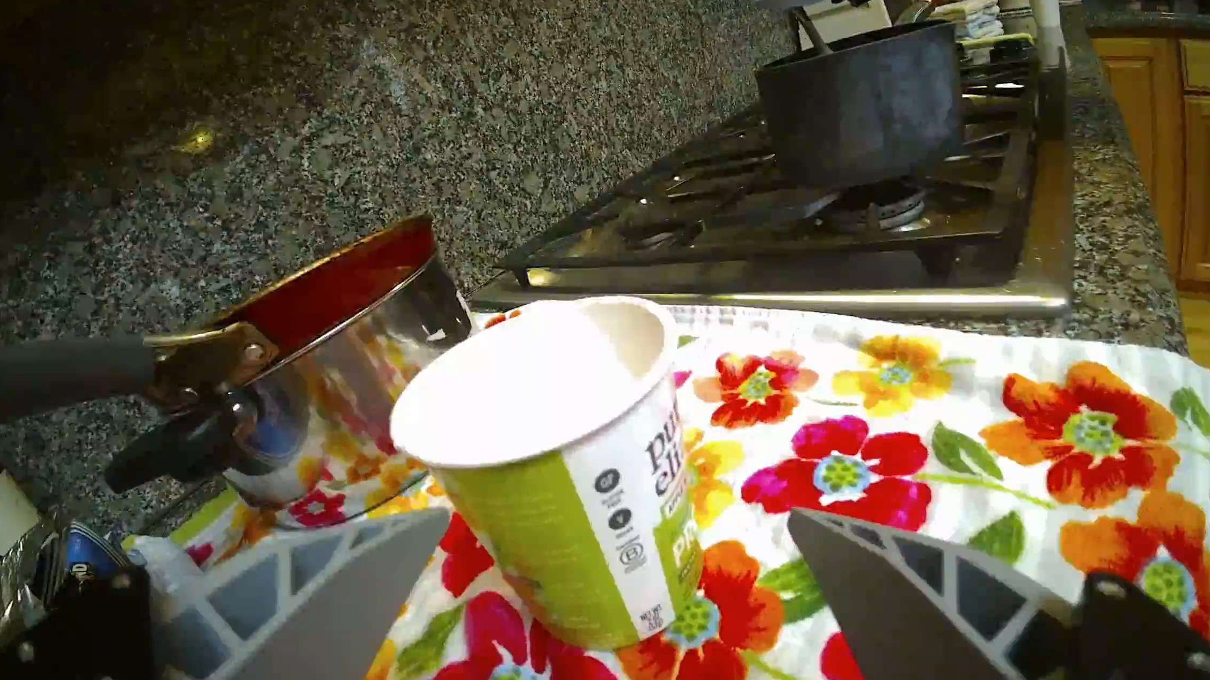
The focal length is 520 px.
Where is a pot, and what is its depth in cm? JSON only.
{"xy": [867, 112], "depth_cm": 32.4}
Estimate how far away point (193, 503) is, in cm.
40.1
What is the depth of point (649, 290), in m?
0.396
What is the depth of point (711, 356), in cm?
29.8
